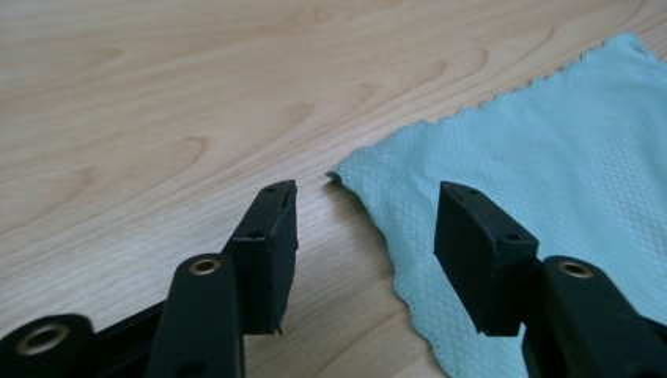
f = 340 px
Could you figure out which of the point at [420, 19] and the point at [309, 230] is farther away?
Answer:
The point at [420, 19].
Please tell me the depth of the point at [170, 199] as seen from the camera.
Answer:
0.127 m.
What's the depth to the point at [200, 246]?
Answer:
0.121 m.
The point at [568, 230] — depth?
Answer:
0.148 m.
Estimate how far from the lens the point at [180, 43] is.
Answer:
0.166 m.
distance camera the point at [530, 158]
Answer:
0.165 m.
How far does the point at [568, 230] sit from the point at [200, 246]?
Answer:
0.152 m.
